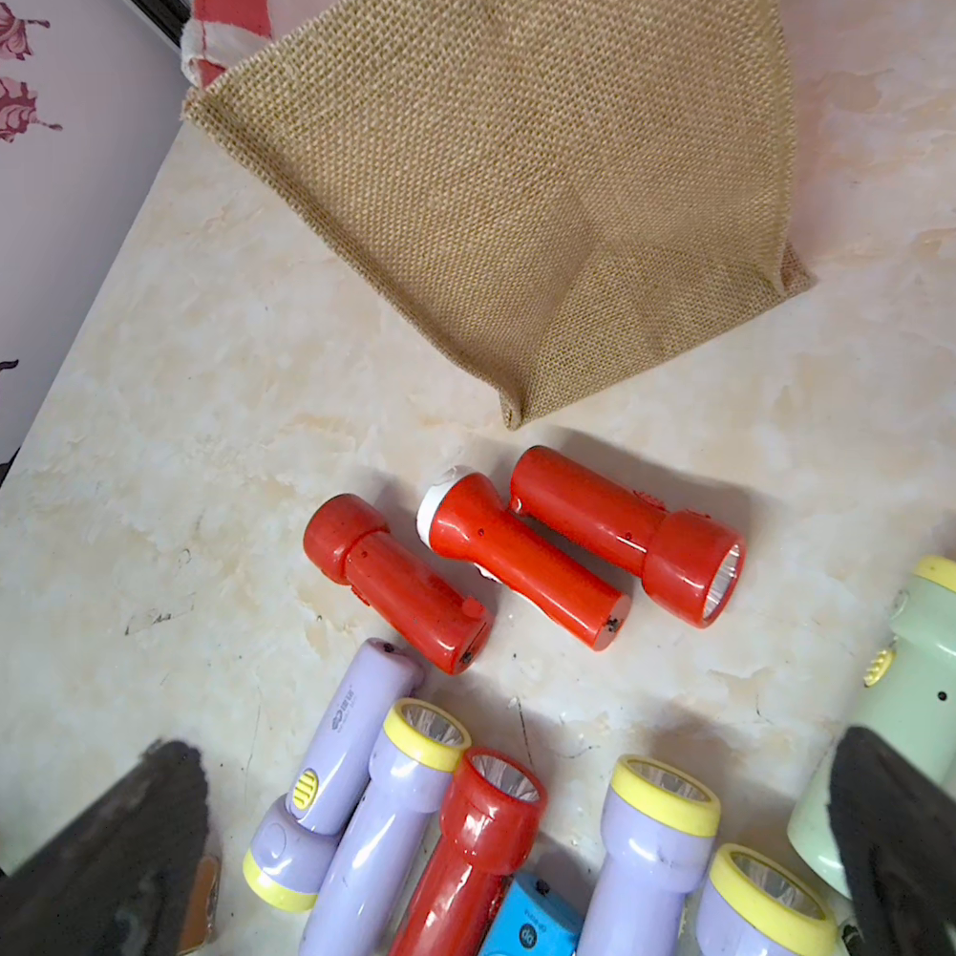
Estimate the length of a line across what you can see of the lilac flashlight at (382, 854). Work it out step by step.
True size ~ 3.7 cm
Edges: (343, 837), (411, 867)
Size in the image = sqrt((411 - 343)**2 + (867 - 837)**2) = 74 px
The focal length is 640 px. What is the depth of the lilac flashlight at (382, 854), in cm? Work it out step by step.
Depth = focal length * true size / size in the image = 640 * 3.7 / 74 = 32.0 cm
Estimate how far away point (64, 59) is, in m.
0.67
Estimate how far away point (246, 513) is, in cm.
47.2
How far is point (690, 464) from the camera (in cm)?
34.8
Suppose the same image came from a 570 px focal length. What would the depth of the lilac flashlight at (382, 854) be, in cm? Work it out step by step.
Depth = focal length * true size / size in the image = 570 * 3.7 / 74 = 28.5 cm
